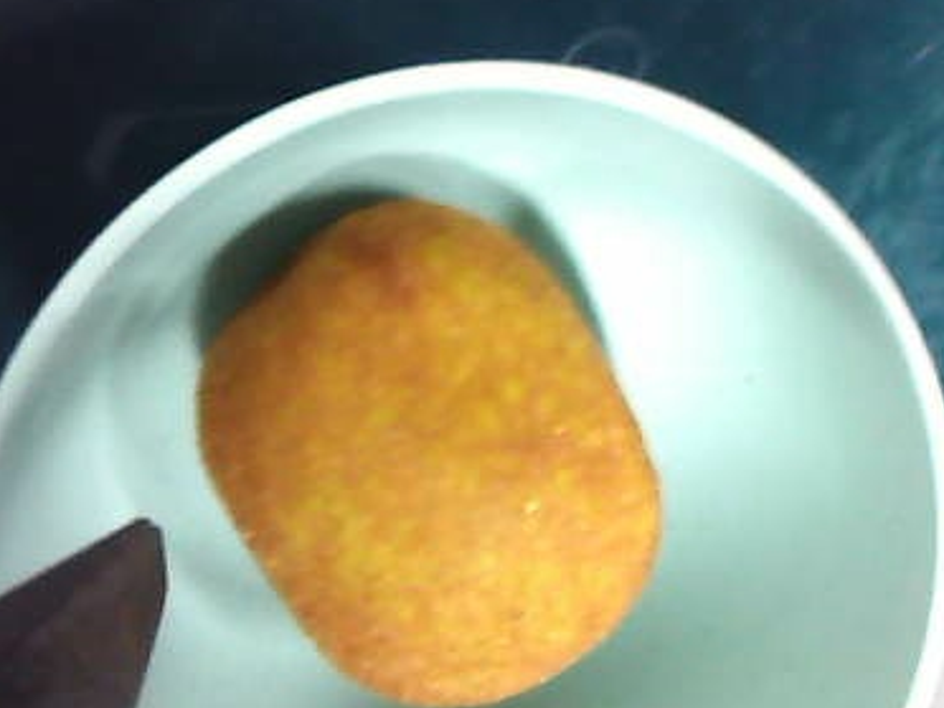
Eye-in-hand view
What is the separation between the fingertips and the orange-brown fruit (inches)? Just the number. 1.1
